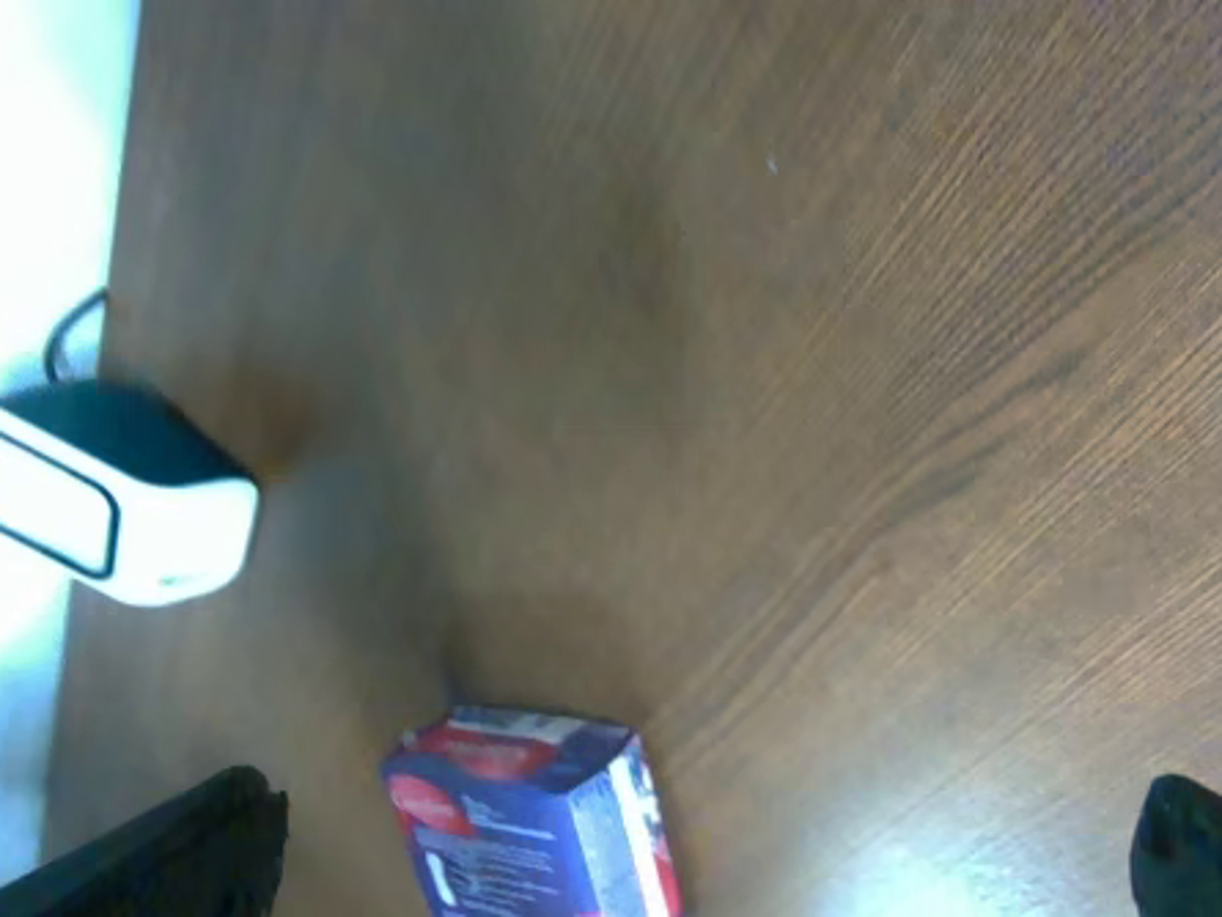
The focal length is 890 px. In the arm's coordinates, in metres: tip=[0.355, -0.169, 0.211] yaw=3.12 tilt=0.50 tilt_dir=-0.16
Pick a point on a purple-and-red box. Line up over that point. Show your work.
Purple-and-red box: pixel (520, 786)
Where the gripper would land: (1042, 385)
Gap right in the picture: about -0.177 m
Gap up in the picture: about -0.184 m
Picture right, in the arm's axes = (cos(yaw), sin(yaw)) = (cos(3.12), sin(3.12)) = (-1.000, 0.022)
Picture up, in the arm's axes = (-sin(yaw), cos(yaw)) = (-0.022, -1.000)
Move = gap right * picture right + gap up * picture up = -0.177 * (-1.000, 0.022) + (-0.184) * (-0.022, -1.000) = (0.181, 0.180) m
Target = tip + move = (0.355, -0.169) + (0.181, 0.180) = (0.536, 0.011) m
Length of the move = sqrt(0.181^2 + 0.180^2) = 0.255 m
Already lined up (within 0.02 m)? 0.255 >= 0.02, so no
